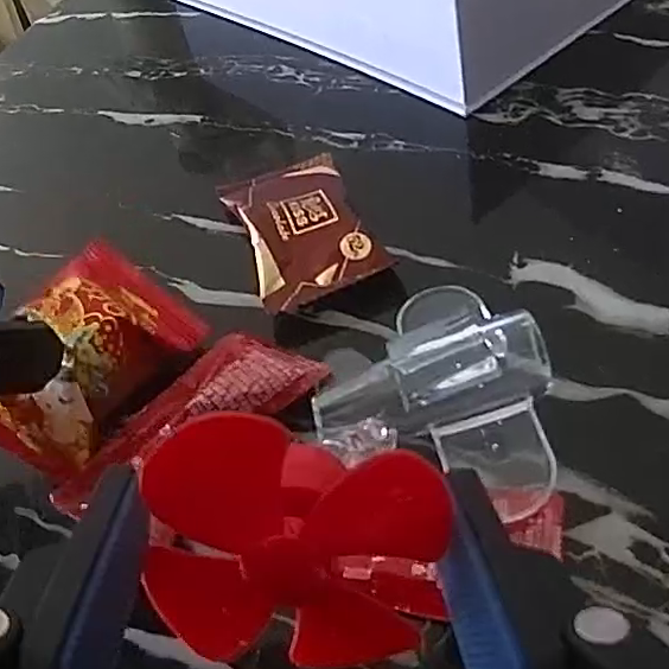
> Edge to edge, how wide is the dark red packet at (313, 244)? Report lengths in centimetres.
I'd estimate 3.4 centimetres.
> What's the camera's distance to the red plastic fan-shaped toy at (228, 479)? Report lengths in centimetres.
Depth: 10.7 centimetres.
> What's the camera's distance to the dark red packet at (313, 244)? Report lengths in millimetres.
Estimated at 222 millimetres.
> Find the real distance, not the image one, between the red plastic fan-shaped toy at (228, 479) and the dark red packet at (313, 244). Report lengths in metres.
Looks like 0.124 metres.
